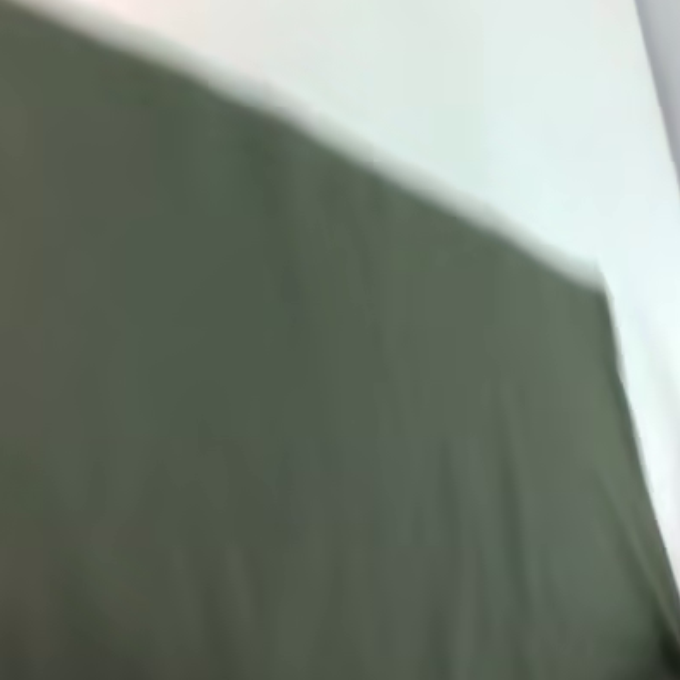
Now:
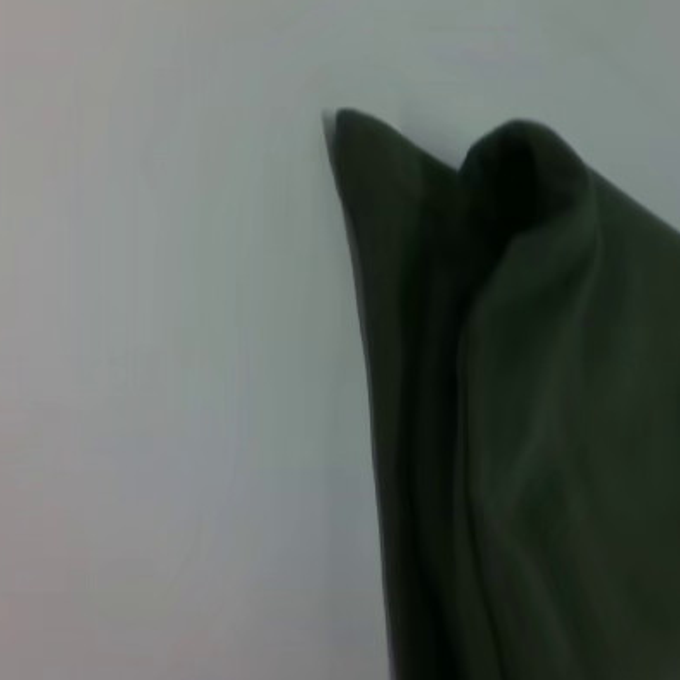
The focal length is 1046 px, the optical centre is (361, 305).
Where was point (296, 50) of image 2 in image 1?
out of view
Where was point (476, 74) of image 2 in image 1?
out of view
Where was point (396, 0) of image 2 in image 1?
out of view
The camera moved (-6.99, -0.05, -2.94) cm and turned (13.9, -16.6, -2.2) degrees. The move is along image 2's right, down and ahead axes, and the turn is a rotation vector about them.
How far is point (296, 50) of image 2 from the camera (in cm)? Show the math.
Same point in image 1: out of view, so can't triangulate
Depth by eye ≈ 28.7 cm
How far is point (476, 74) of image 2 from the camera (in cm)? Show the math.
Same point in image 1: out of view, so can't triangulate
Depth by eye ≈ 35.5 cm
